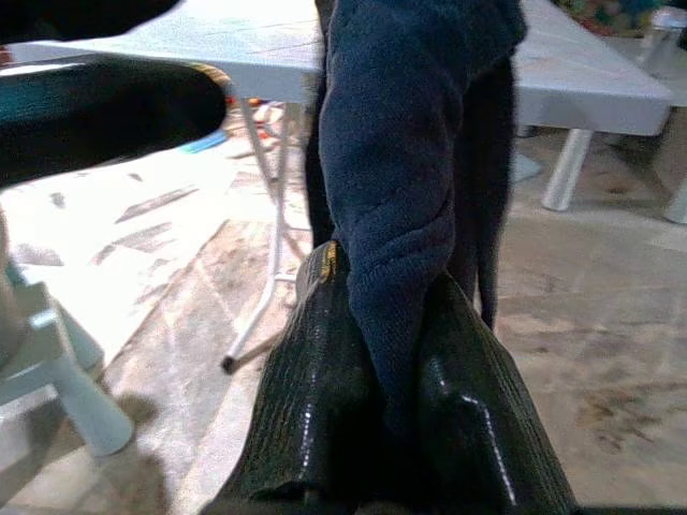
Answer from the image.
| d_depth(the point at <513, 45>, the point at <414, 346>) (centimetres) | 3.3 |
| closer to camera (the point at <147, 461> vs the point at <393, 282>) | point at <393, 282> |
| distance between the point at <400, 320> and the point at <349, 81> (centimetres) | 4.1 |
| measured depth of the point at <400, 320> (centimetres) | 6.0 |
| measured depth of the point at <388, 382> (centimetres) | 6.0 |
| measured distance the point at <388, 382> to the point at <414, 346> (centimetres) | 0.6 |
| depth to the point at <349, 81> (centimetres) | 7.3 |
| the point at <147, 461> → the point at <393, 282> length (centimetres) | 97.8 |
